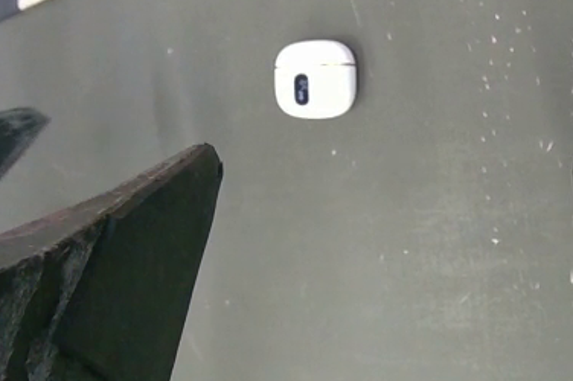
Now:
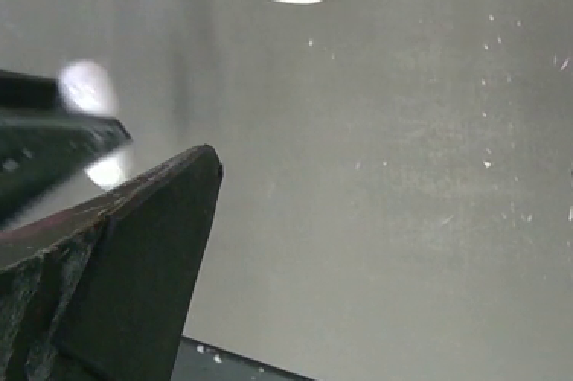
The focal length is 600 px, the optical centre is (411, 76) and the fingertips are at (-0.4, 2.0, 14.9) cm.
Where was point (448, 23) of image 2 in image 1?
[450, 123]
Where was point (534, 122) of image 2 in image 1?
[530, 199]
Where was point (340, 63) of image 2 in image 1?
[360, 167]
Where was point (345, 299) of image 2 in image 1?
out of view
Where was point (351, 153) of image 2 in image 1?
[375, 246]
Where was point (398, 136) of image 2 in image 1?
[416, 225]
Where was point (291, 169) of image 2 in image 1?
[321, 268]
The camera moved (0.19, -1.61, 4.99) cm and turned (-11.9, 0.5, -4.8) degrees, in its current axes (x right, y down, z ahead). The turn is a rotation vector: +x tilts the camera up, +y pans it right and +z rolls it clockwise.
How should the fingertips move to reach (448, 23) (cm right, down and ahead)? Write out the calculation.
Same point in image 1: (450, 123)
Lens distortion: small
Without the rotation = (450, 123) rotated by (11.9, -0.5, 4.8) degrees = (446, 1)
Disparity in y = 1 − 23 = -22 px
Pixels from centre = 1 − 76 = -75 px
Depth = (focal length × move down − pixels from centre × move ahead) / disparity = (600 × (-1.61) − (-75) × 4.99) / (-22) = (-966 − (-374.25)) / (-22) = -591.75 / (-22) = 26.9 cm
Right of the camera = (x − centre x) × depth / focal length = (448 − 411) × 26.9 / 600 = 1.7 cm
Down from the camera = (y − centre y) × depth / focal length = (23 − 76) × 26.9 / 600 = -2.4 cm
From the fingertips = (right, down, depth) − fingertips = (1.7, -2.4, 26.9) − (-0.4, 2.0, 14.9) = (2.1, -4.4, 12.0) cm
Between the fingers? no
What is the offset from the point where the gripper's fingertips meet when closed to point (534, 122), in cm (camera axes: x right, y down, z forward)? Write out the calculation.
Same point in image 1: (530, 199)
Lens distortion: small
Without the rotation = (530, 199) rotated by (11.9, -0.5, 4.8) degrees = (517, 82)
Disparity in y = 82 − 122 = -40 px
Pixels from centre = 82 − 76 = 6 px
Depth = (focal length × move down − pixels from centre × move ahead) / disparity = (600 × (-1.61) − 6 × 4.99) / (-40) = (-966 − 29.94) / (-40) = -995.94 / (-40) = 24.9 cm
Right of the camera = (x − centre x) × depth / focal length = (534 − 411) × 24.9 / 600 = 5.1 cm
Down from the camera = (y − centre y) × depth / focal length = (122 − 76) × 24.9 / 600 = 1.9 cm
From the fingertips = (right, down, depth) − fingertips = (5.1, 1.9, 24.9) − (-0.4, 2.0, 14.9) = (5.5, -0.1, 10.0) cm
Between the fingers? no
